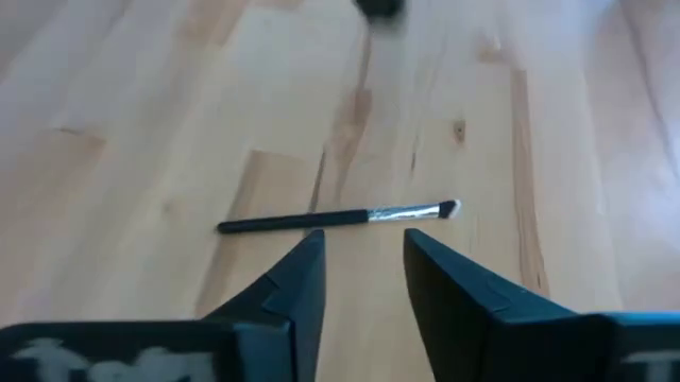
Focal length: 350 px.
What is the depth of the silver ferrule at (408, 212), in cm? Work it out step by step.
Actual size: about 4.2 cm
Edges: (369, 215), (439, 210)
Size in pixels = sqrt((439 - 369)^2 + (215 - 210)^2) = 70 px
Depth = focal length * actual size / size in pixels = 350 * 4.2 / 70 = 21.0 cm
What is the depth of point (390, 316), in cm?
17.8
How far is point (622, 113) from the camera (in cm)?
24.5
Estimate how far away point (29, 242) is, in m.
0.186
